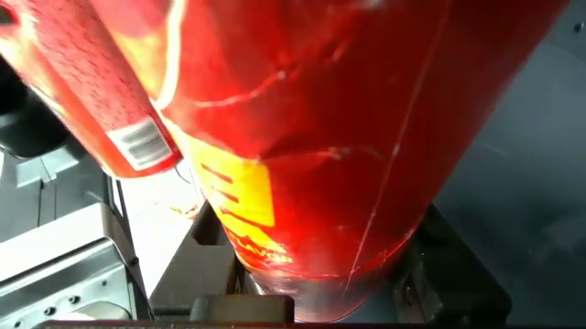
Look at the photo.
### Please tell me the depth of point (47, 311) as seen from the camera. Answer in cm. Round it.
32 cm

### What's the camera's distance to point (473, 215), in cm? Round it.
18 cm

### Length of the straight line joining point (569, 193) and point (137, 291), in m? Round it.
0.39 m

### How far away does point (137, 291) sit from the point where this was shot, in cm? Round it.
33 cm

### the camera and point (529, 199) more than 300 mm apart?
nope

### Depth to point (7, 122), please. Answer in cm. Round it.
35 cm

